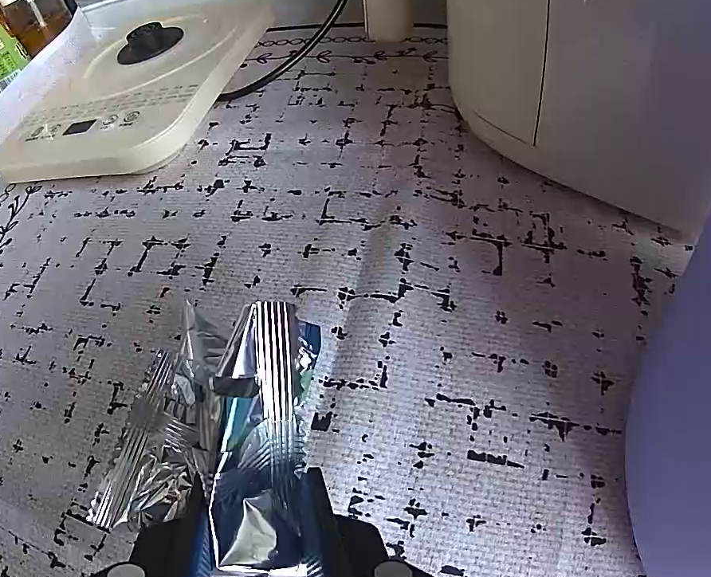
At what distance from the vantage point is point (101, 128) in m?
0.27

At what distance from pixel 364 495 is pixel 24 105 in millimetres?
423

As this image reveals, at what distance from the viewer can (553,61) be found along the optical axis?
0.576 feet

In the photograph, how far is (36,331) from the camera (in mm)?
214

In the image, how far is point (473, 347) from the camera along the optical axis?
18.8 cm

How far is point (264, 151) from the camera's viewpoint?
272 millimetres

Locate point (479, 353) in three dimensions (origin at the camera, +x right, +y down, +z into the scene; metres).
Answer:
(0.049, 0.024, 0.186)

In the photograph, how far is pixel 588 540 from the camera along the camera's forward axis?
140mm

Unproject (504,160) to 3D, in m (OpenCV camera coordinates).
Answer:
(0.081, -0.069, 0.249)

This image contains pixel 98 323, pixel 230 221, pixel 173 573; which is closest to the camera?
pixel 173 573

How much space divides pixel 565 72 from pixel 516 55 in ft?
0.07

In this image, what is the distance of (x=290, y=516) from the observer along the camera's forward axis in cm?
11.3

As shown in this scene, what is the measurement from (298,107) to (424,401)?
206 millimetres

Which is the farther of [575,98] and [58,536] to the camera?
[575,98]

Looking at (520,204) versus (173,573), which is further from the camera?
(520,204)

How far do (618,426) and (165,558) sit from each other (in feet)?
0.53

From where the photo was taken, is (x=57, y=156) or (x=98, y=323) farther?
(x=57, y=156)

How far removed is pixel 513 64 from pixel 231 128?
176 millimetres

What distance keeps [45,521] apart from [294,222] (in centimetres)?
17.7

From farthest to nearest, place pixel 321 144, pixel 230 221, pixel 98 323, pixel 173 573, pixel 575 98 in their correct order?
1. pixel 321 144
2. pixel 230 221
3. pixel 98 323
4. pixel 575 98
5. pixel 173 573

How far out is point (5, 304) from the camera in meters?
0.23

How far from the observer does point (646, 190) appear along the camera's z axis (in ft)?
0.65

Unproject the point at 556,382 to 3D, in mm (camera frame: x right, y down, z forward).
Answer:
(79, 33, 176)
